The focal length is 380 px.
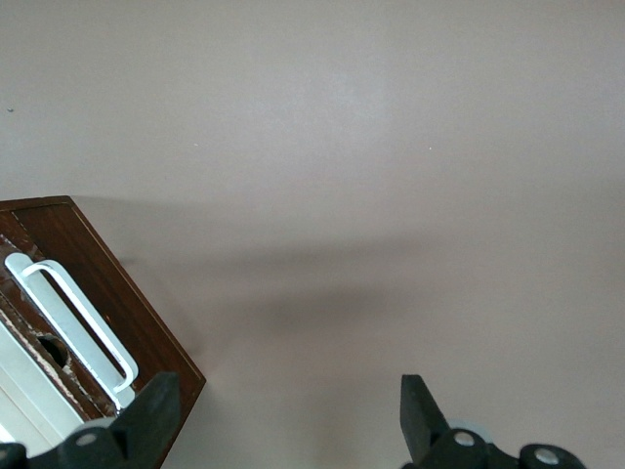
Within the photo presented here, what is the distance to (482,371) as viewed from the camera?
24.47 inches

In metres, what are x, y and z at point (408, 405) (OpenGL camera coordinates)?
(0.033, -0.059, -0.135)

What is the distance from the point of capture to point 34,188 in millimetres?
555

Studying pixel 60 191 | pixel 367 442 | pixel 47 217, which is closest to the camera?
pixel 47 217

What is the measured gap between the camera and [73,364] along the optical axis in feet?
1.337

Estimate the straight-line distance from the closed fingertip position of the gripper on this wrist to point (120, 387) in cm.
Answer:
34.9

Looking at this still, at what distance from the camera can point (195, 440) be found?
652 millimetres

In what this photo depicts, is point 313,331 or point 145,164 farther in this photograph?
point 313,331

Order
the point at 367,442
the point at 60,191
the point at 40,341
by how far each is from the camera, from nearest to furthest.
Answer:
the point at 40,341
the point at 60,191
the point at 367,442

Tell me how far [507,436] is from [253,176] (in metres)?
0.610

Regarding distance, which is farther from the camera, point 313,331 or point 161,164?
point 313,331

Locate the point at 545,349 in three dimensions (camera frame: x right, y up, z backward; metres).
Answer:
(0.375, -0.178, -0.612)

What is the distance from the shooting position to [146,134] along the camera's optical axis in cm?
53.8

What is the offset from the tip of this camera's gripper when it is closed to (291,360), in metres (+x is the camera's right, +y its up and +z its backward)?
(-0.027, -0.144, -0.454)

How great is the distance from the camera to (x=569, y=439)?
0.649 meters

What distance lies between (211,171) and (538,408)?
25.97 inches

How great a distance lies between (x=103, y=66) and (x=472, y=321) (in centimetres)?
66.2

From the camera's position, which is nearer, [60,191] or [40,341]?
[40,341]

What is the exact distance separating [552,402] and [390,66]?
601 mm

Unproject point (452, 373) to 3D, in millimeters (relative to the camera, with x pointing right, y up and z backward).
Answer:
(227, -221, -623)

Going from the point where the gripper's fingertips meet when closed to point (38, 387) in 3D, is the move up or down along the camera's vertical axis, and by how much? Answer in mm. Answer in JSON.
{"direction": "down", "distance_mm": 88}

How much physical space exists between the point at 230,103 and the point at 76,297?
0.315 m

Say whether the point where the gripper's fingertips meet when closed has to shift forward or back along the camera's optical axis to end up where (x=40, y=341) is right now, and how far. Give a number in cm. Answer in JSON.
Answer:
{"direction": "forward", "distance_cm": 23.4}

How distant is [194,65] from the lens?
519mm

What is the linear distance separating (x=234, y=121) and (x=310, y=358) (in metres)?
0.383

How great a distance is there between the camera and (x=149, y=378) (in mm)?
491

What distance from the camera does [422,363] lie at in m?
0.619
